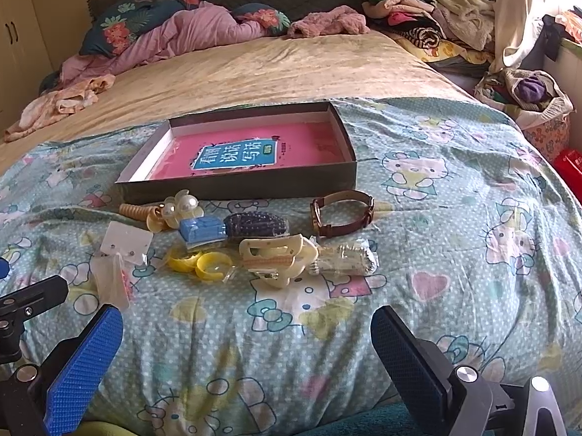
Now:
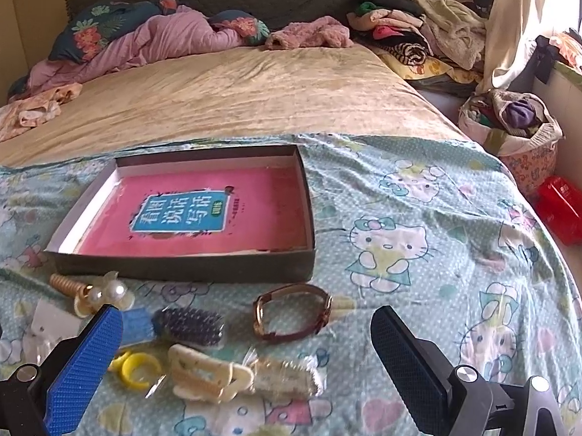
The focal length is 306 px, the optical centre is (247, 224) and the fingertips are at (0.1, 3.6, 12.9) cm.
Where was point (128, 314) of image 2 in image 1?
[201, 219]
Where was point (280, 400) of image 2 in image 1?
[340, 279]
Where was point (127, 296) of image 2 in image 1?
[198, 208]
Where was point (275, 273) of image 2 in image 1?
[323, 190]
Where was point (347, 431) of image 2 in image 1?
[402, 298]
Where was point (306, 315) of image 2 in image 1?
[354, 216]
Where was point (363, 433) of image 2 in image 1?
[416, 300]
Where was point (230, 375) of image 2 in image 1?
[301, 246]
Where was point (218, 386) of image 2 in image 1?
[290, 256]
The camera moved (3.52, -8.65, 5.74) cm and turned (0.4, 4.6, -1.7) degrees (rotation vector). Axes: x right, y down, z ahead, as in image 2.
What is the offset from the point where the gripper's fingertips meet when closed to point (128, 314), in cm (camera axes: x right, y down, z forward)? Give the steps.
Same point in image 1: (201, 219)
Lens distortion: too large to triangulate
Estimated depth ≈ 25.4 cm
Right of the camera ≈ -10.8 cm
Down from the camera ≈ 8.2 cm
From the fingertips = (right, down, depth) - fingertips = (-10.8, 8.2, 25.4) - (0.1, 3.6, 12.9) = (-10.9, 4.6, 12.5) cm
Between the fingers? no
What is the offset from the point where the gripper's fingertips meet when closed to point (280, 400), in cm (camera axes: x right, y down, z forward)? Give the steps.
Same point in image 1: (340, 279)
Lens distortion: too large to triangulate
Estimated depth ≈ 21.4 cm
Right of the camera ≈ 2.6 cm
Down from the camera ≈ 14.1 cm
From the fingertips = (right, down, depth) - fingertips = (2.6, 14.1, 21.4) - (0.1, 3.6, 12.9) = (2.5, 10.5, 8.5) cm
Between the fingers? no
